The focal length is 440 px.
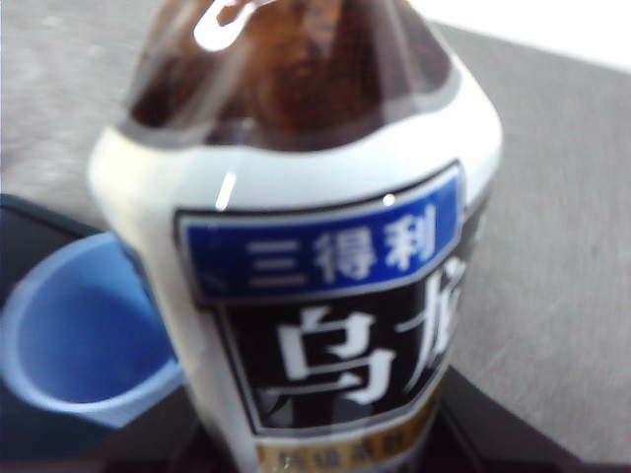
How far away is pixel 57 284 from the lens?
0.209 m

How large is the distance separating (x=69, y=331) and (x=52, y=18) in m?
0.462

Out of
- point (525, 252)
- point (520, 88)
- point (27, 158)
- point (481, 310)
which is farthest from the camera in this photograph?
point (520, 88)

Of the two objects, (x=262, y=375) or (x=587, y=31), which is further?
(x=587, y=31)

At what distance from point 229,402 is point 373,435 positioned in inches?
0.89

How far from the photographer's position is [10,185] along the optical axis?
0.369 meters

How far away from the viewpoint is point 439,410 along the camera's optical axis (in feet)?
0.262

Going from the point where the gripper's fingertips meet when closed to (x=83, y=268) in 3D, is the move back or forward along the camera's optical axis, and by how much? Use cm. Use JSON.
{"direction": "forward", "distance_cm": 9.4}

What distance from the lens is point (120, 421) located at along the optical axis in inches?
7.35

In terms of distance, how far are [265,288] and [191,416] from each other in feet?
0.127

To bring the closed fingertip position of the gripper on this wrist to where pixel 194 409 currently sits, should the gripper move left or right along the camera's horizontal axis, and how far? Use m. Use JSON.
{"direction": "left", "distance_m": 0.024}

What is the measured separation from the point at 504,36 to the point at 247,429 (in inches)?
23.10

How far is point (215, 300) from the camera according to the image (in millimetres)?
55

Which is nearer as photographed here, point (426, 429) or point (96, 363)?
point (426, 429)

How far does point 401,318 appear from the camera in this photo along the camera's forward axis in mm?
60

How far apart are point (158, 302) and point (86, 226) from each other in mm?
329

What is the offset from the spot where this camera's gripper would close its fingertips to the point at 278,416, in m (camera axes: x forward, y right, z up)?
(-0.058, -0.008, 0.003)

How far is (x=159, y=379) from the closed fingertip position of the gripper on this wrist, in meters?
0.091

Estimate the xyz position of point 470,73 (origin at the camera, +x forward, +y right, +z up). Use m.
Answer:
(0.503, 0.166, 0.183)

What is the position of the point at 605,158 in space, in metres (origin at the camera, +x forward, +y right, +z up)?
(0.434, 0.274, 0.075)

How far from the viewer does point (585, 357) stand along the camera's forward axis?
0.313 metres

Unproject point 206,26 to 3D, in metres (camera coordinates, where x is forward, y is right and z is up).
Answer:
(0.059, -0.015, 0.027)

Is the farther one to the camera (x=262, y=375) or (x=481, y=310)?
(x=481, y=310)

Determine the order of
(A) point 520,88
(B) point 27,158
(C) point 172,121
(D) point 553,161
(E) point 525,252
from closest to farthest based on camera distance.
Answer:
(C) point 172,121
(E) point 525,252
(B) point 27,158
(D) point 553,161
(A) point 520,88

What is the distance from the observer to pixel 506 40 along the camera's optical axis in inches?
21.27

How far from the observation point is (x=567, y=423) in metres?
0.285

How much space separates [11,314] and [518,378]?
29.4 centimetres
